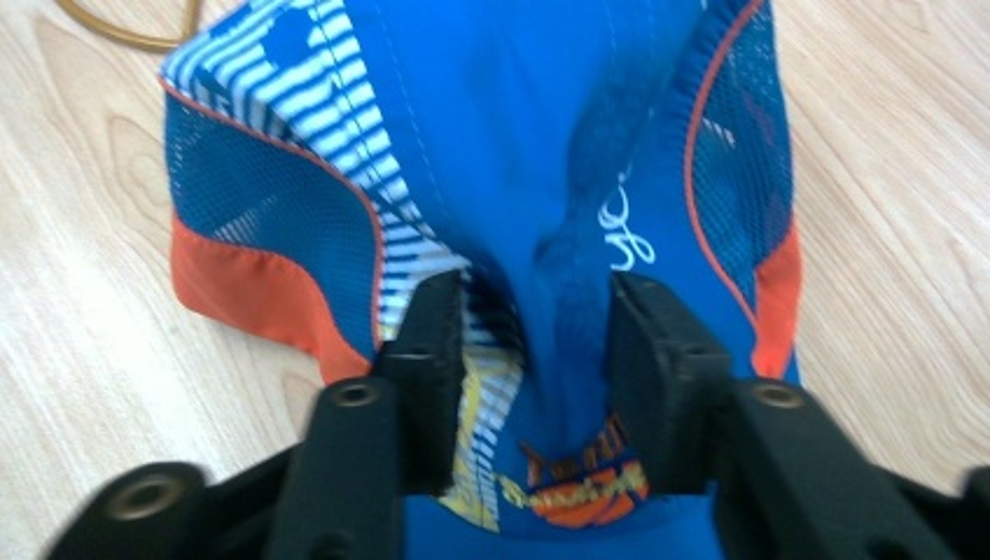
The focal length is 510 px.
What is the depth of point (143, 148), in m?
0.20
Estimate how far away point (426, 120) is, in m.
0.08
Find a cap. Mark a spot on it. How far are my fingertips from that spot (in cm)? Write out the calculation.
Where the fingertips would meet: at (534, 309), depth ≈ 11.2 cm
Cap: at (538, 145), depth ≈ 8.2 cm
Forward = object depth - fingertip depth = 8.2 - 11.2 = -3.0 cm
Right of the fingertips ≈ -0.2 cm
Down from the fingertips ≈ -2.8 cm
Distance = √(forward² + right² + down²) = √((-3.0)² + (-0.2)² + (-2.8)²) = 4.1 cm
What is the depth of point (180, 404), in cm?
18.1
